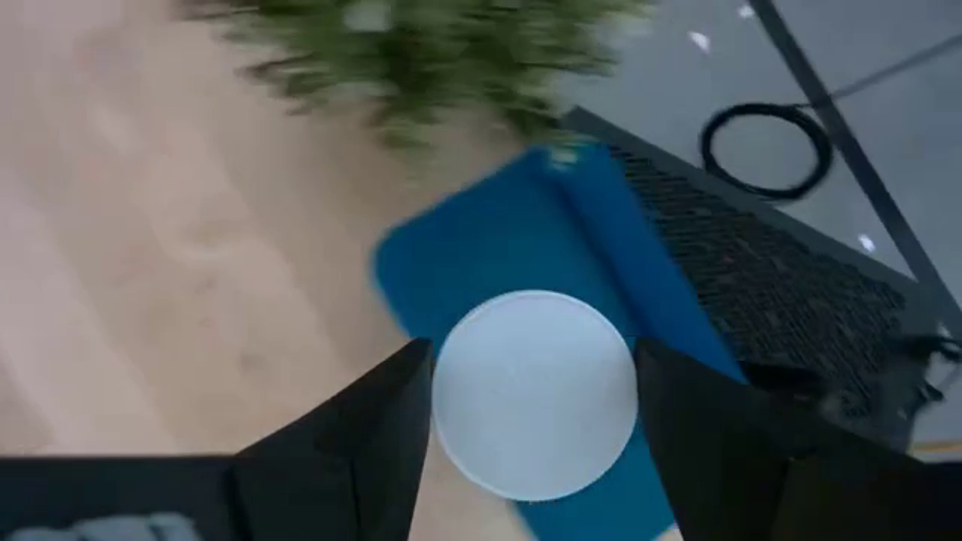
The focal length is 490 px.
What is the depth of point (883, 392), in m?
0.641
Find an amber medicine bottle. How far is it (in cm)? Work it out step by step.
Position in the image: (534, 394)
Edges: (535, 290), (535, 501)
Apparent span = 501 − 290 = 211 px
Physical span ≈ 4.5 cm
Distance from the camera = focal length × physical span / apparent span = 490 × 4.5 / 211 = 10.5 cm
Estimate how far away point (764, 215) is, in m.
0.636
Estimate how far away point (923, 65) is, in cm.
141.8
